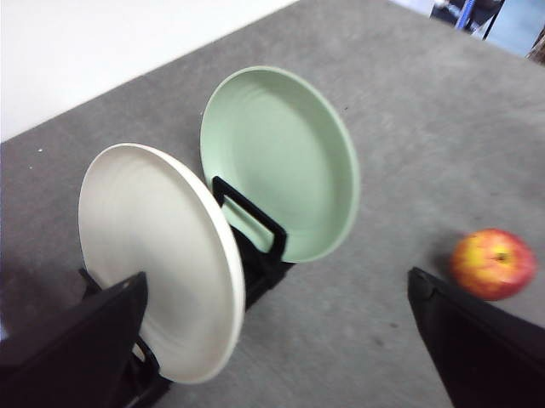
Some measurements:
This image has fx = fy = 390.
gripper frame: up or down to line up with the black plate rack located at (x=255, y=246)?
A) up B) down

B) down

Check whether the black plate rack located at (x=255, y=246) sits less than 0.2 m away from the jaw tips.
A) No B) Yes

A) No

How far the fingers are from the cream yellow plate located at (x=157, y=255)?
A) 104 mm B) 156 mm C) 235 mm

C) 235 mm

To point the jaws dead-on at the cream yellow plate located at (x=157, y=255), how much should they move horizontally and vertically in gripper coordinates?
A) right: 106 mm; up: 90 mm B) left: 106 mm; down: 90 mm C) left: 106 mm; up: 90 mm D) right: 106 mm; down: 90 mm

B) left: 106 mm; down: 90 mm

